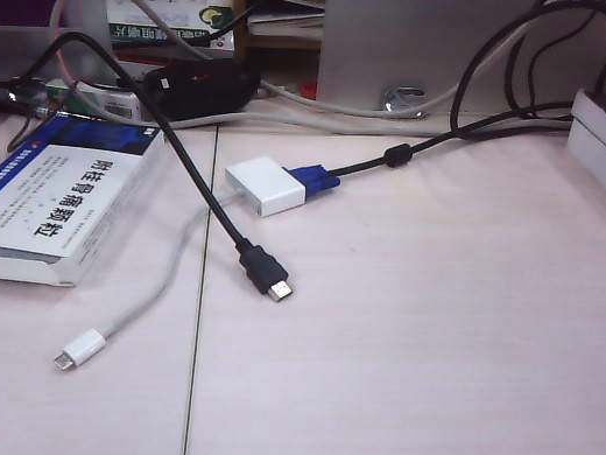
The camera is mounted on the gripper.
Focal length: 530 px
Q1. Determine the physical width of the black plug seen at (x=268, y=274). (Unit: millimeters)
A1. The span of the black plug seen at (x=268, y=274) from edge to edge is 20 mm.

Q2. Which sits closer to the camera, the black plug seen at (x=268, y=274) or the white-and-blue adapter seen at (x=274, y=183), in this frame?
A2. Of the two, the black plug seen at (x=268, y=274) and the white-and-blue adapter seen at (x=274, y=183), the one nearest the camera is the black plug.

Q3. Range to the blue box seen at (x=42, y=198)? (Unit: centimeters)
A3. Looking through the camera, the blue box seen at (x=42, y=198) is about 36.1 cm away.

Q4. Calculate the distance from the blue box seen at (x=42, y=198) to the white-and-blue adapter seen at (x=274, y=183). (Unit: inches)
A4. The Euclidean distance from the blue box seen at (x=42, y=198) to the white-and-blue adapter seen at (x=274, y=183) measures 6.5 in.

